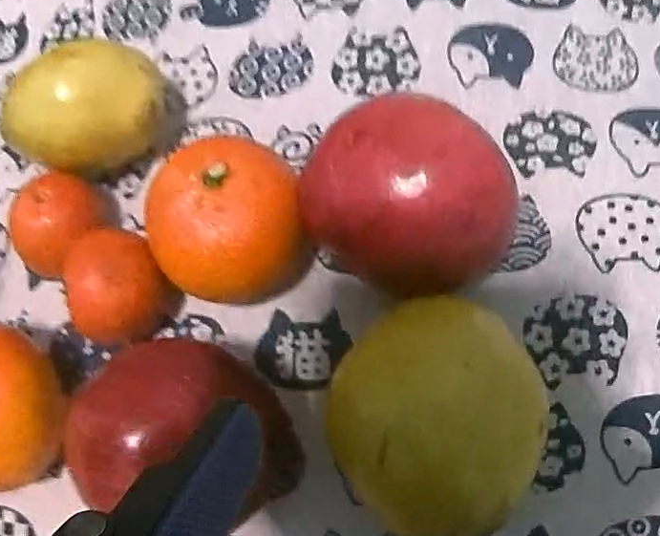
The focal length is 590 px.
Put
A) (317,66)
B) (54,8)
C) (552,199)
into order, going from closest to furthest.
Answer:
(552,199) → (317,66) → (54,8)

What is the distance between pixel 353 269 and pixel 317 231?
0.018 metres

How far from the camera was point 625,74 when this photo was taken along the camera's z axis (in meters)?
0.240

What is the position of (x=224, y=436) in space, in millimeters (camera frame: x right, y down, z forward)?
(-20, 30, 105)

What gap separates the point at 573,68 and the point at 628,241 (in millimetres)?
88

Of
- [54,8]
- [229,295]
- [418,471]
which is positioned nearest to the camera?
[418,471]

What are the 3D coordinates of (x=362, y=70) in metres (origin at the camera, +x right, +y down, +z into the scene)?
(0.013, -0.091, 0.261)

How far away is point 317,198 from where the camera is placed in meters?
0.189

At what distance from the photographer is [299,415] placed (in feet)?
0.714

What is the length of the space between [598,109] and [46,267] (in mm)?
251

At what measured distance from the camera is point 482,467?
0.480ft

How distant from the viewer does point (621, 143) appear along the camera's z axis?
231 millimetres

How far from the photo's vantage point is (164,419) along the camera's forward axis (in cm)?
15.9

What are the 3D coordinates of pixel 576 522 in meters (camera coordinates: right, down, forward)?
(0.083, 0.092, 0.182)

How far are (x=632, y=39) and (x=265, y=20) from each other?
0.596 ft

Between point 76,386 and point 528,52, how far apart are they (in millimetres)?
251

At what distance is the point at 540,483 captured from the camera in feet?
0.630

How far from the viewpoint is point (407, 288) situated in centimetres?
19.3

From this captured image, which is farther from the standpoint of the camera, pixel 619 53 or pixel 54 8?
pixel 54 8

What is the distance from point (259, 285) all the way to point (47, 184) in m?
0.103

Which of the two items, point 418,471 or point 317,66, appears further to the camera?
point 317,66

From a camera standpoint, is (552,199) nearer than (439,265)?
No

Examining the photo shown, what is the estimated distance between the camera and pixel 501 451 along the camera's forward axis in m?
0.148
